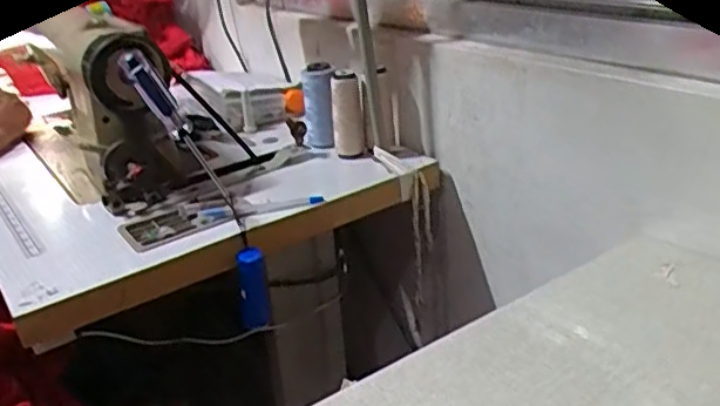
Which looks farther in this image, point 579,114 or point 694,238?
point 579,114

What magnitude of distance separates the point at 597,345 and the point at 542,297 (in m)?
0.076

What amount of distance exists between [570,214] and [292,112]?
549 millimetres

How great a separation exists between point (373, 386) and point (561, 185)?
0.363 meters

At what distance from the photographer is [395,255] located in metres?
1.090

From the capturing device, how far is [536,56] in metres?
0.764

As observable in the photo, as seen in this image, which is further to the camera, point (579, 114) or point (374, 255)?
point (374, 255)

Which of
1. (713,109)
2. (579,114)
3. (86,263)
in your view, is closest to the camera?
(713,109)

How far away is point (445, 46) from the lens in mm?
877

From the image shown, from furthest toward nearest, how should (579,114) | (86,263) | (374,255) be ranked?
(374,255) → (86,263) → (579,114)

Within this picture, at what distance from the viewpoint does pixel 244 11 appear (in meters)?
1.354

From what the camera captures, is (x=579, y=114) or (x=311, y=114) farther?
(x=311, y=114)

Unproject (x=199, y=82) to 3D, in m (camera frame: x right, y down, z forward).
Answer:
(-0.287, -0.216, 1.231)

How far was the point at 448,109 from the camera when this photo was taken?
0.891 meters

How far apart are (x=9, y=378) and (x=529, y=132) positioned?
0.607 m

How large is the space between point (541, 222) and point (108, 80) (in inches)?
22.35

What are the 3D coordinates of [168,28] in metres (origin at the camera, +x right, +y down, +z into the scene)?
(-0.424, -0.385, 1.518)

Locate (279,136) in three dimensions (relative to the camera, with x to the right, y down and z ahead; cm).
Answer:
(-12.4, -10.3, 106.3)

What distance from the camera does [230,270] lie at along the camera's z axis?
31.25 inches

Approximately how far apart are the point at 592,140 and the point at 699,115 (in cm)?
11.5

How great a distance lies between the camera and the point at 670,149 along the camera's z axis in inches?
25.53

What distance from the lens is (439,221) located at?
955 millimetres

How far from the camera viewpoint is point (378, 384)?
0.515 meters
